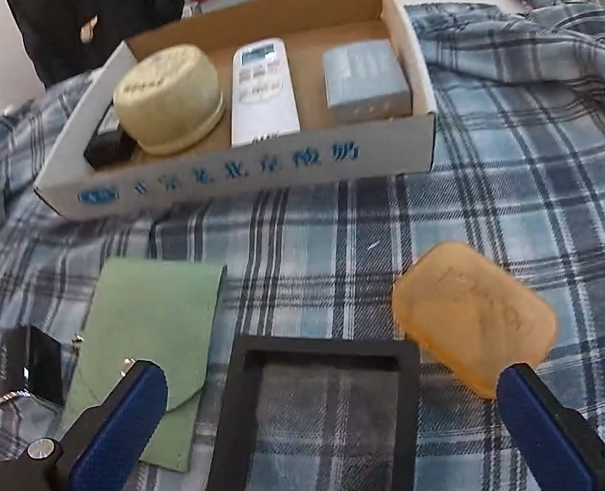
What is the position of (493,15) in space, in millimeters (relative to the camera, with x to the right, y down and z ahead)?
(145, -180, 244)

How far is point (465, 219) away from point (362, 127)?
6.3cm

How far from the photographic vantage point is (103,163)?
25.9 centimetres

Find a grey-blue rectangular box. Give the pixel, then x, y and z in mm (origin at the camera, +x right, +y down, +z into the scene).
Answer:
[366,79], at (36, -96, 213)

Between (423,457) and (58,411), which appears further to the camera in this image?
(58,411)

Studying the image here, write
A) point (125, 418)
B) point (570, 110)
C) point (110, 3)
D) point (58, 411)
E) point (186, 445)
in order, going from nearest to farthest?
point (125, 418)
point (186, 445)
point (58, 411)
point (570, 110)
point (110, 3)

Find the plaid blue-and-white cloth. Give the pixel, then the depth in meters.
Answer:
(556, 221), 0.158 meters

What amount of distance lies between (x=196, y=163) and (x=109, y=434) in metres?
0.140

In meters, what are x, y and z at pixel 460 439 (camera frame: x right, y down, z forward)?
(0.055, 0.069, 0.120)

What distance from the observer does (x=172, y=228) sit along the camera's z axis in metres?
0.201

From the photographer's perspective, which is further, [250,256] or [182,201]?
[182,201]

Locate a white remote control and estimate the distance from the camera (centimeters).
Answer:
(263, 92), 23.4 centimeters

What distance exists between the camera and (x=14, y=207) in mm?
281

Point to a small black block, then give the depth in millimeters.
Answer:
(109, 143), 248 millimeters

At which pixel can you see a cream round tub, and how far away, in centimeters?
[170,98], 21.7 centimeters

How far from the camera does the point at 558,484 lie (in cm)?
5.9

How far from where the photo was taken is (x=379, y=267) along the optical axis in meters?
0.168

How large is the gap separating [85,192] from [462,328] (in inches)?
8.23

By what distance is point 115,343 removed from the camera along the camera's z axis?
0.537 feet

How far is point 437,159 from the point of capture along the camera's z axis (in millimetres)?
195

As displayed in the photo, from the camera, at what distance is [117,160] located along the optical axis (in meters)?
0.257

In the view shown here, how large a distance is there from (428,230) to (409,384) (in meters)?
0.071
